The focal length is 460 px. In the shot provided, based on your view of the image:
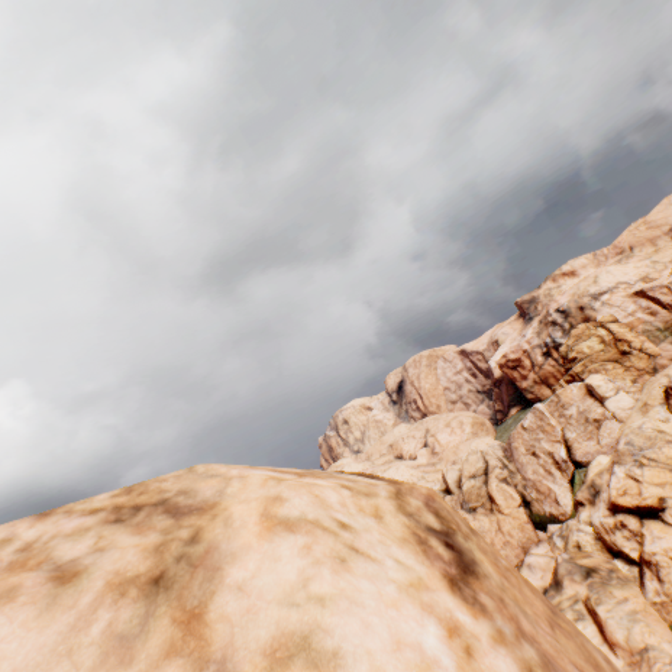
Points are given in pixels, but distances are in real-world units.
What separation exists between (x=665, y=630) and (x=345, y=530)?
101 ft

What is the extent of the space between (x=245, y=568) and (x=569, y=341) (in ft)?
153

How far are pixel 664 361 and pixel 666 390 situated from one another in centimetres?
577

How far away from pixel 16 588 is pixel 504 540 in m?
39.8

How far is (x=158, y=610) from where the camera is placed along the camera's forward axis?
6.64ft

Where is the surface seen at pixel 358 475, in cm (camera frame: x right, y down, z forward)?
(19, 114, 389)

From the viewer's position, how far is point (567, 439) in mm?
38686

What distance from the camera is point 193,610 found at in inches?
79.6

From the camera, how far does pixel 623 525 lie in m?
29.1

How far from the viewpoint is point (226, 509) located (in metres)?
2.58

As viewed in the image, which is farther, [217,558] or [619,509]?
[619,509]

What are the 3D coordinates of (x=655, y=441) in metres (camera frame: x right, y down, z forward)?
(20.80, 6.77, 29.94)

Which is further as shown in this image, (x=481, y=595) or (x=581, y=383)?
(x=581, y=383)

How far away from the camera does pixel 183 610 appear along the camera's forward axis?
6.63ft

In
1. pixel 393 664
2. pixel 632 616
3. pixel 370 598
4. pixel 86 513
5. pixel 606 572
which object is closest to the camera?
pixel 393 664

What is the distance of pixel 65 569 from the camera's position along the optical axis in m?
2.24

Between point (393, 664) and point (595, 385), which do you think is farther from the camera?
point (595, 385)

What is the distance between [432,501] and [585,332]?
44.7m

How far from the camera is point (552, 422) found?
37.8m

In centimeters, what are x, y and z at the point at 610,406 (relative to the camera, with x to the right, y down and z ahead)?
(2185, 552, 3652)

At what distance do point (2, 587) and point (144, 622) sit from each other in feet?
2.38

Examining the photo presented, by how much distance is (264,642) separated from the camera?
1.89 metres

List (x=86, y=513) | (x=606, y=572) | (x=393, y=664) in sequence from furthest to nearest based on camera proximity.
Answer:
1. (x=606, y=572)
2. (x=86, y=513)
3. (x=393, y=664)
